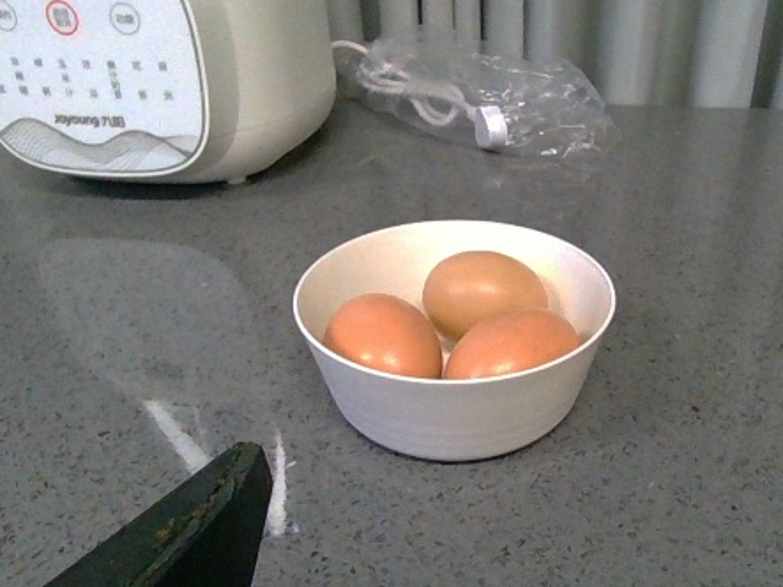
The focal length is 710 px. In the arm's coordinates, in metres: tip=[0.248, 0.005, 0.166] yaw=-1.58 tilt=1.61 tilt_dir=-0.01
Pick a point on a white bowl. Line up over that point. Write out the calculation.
White bowl: pixel (423, 418)
Where the gripper would land: below the picture
Error right in the picture ~ -0.031 m
Error up in the picture ~ 0.107 m
Picture right, in the arm's axes = (cos(yaw), sin(yaw)) = (cos(-1.58), sin(-1.58)) = (-0.009, -1.000)
Picture up, in the arm's axes = (-sin(yaw), cos(yaw)) = (1.000, -0.009)
Move = error right * picture right + error up * picture up = -0.031 * (-0.009, -1.000) + 0.107 * (1.000, -0.009) = (0.107, 0.030) m
Target = tip + move = (0.248, 0.005) + (0.107, 0.030) = (0.355, 0.035) m
Distance to move = sqrt(0.107**2 + 0.030**2) = 0.111 m
Lined up before the move (within 0.02 m)? 0.111 >= 0.02, so no
